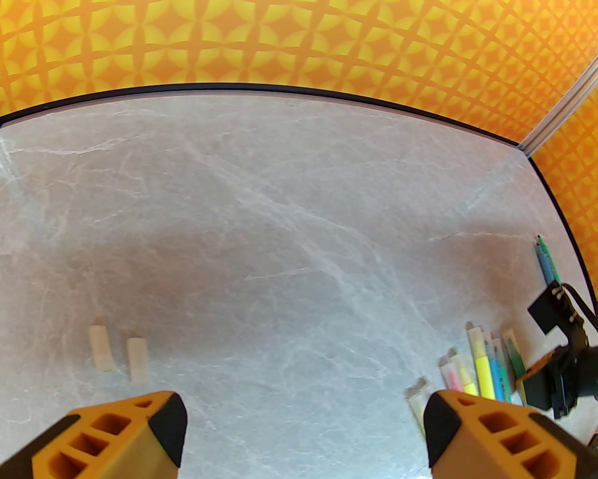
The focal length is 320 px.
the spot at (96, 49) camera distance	269 mm
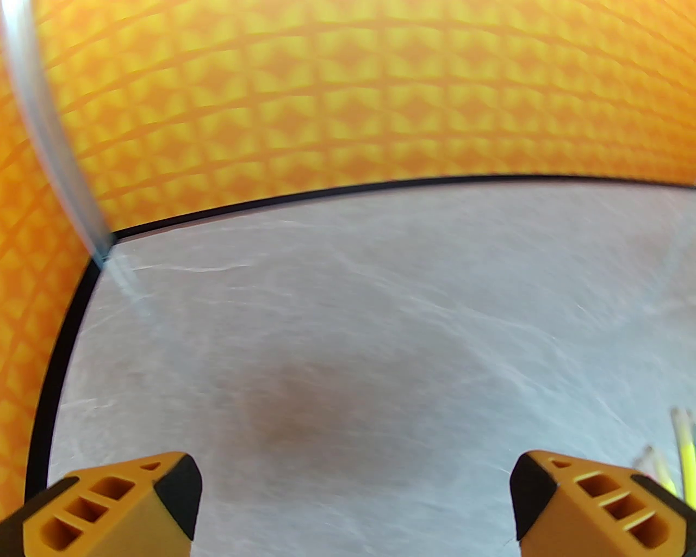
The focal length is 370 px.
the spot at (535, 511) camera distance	71 mm
